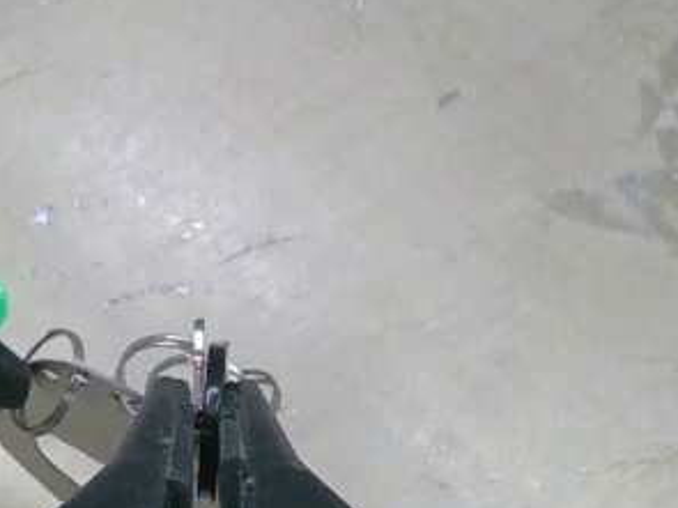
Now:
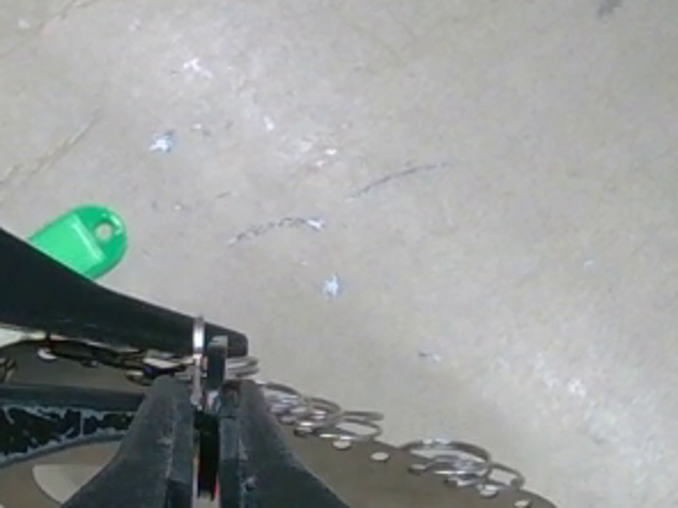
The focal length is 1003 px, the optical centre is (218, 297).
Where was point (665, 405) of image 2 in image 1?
[501, 452]
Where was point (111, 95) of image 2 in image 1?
out of view
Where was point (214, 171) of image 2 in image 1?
[91, 242]
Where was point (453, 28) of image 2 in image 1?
[310, 117]
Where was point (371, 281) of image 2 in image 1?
[233, 342]
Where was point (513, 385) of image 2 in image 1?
[363, 435]
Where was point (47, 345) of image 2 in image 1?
moved
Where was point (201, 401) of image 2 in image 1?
on the gripper
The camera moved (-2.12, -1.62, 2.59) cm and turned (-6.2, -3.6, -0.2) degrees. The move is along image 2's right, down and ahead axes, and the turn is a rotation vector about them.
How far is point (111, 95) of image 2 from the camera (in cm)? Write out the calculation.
Match in image 1: out of view, so can't triangulate
Depth ≈ 32.6 cm
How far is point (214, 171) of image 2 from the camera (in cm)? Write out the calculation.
Match in image 1: (91, 242)
Lens distortion: small
Corrected for the turn = (91, 242) rotated by (6.2, 3.6, 0.2) degrees = (154, 132)
Parallax in x = 154 - 214 = -60 px
Pixels from centre = 154 - 218 = -64 px
Depth = (focal length * move right - pixels from centre * move ahead) / parallax = (1003 * (-2.12) - (-64) * 2.59) / (-60) = (-2126.36 - (-165.76)) / (-60) = -1960.6 / (-60) = 32.7 cm
